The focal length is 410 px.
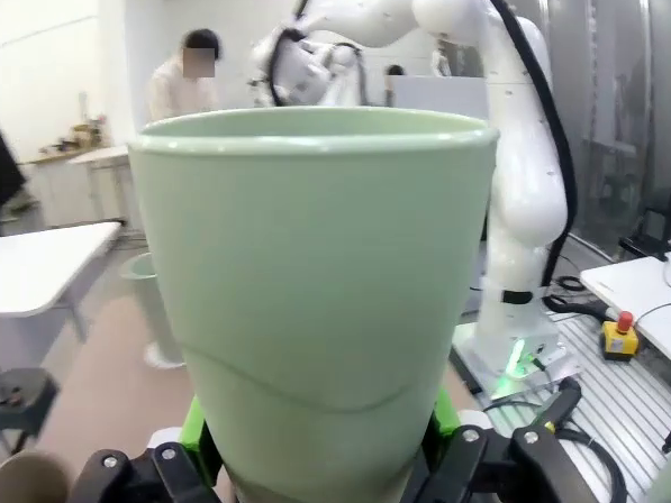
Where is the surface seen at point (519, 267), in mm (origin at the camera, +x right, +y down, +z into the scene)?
(314, 28, 648)

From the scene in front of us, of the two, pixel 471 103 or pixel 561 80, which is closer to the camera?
pixel 471 103

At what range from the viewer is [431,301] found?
70 millimetres

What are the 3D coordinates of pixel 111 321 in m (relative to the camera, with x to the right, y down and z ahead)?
(-0.415, 0.132, 0.674)

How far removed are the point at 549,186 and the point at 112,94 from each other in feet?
11.802

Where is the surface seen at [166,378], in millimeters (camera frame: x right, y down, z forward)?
(-245, 187, 542)

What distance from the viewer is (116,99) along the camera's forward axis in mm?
3050

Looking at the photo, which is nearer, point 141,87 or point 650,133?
point 650,133

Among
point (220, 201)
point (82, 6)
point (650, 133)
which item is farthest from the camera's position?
point (82, 6)

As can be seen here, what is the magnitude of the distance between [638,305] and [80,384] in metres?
1.158

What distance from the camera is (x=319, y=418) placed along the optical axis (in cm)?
7.5

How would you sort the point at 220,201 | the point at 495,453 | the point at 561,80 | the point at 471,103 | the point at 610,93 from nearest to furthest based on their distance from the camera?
1. the point at 220,201
2. the point at 495,453
3. the point at 471,103
4. the point at 610,93
5. the point at 561,80

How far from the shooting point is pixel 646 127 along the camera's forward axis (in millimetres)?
2251

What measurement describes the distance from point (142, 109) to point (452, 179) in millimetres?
3950

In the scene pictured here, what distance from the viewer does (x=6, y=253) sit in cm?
103.4

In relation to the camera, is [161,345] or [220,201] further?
[161,345]

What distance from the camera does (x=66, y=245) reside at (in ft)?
3.478

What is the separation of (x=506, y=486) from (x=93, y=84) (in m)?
5.011

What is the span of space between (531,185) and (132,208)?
3.732 metres

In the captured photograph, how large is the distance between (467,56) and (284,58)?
14.766 ft

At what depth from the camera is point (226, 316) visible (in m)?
0.065

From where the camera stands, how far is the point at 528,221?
0.563 meters

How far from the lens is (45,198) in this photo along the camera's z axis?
345.6 centimetres
